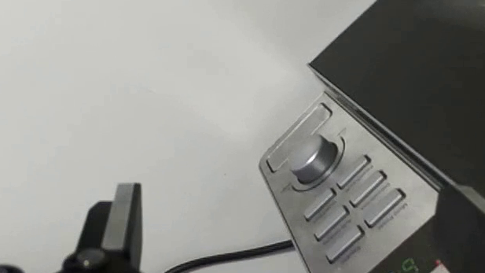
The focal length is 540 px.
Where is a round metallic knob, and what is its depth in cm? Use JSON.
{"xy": [314, 154], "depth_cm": 33.7}
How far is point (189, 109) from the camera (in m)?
0.425
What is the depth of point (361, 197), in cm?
28.7
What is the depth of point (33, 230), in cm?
45.4
